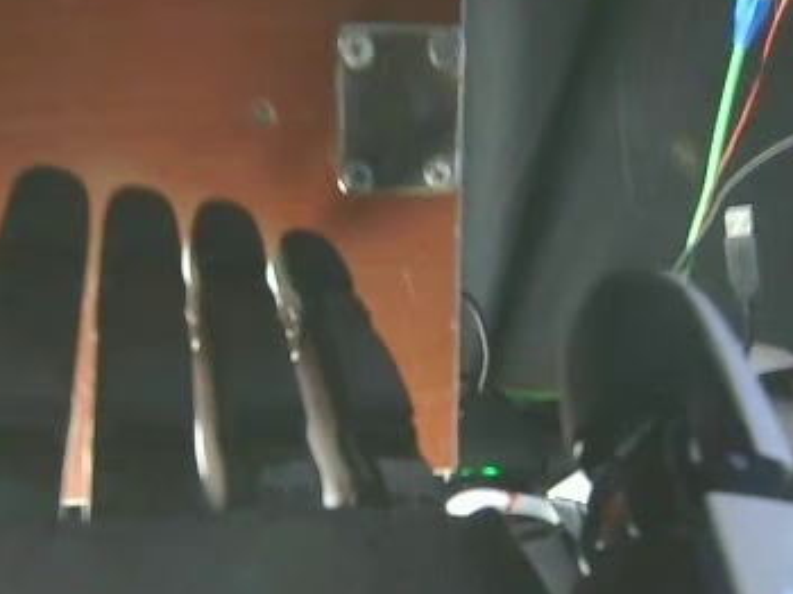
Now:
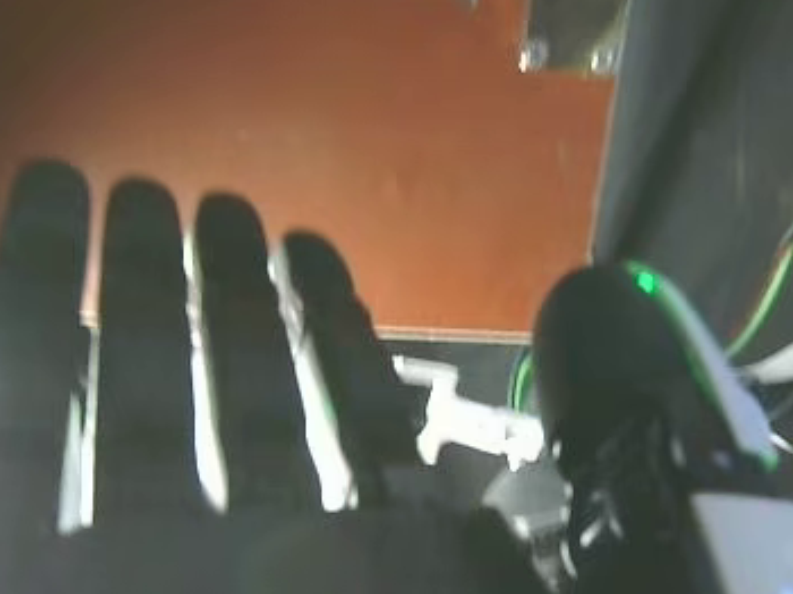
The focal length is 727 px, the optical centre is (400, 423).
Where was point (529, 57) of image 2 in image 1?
[351, 179]
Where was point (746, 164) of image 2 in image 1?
[632, 161]
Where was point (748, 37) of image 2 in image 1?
[620, 32]
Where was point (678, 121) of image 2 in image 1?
[558, 124]
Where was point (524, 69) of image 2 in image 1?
[347, 192]
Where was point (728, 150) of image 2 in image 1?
[612, 149]
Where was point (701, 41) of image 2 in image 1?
[572, 41]
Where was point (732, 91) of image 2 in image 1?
[610, 89]
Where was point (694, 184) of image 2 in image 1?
[582, 187]
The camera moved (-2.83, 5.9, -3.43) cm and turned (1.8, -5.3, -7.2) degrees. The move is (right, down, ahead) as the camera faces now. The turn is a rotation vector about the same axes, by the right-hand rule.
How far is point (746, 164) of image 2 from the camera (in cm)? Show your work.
Match in image 1: (632, 161)
Lens distortion: too large to triangulate
Depth by eye ≈ 67.7 cm
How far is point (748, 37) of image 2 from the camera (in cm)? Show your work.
Match in image 1: (620, 32)
Lens distortion: too large to triangulate
Depth by eye ≈ 61.8 cm
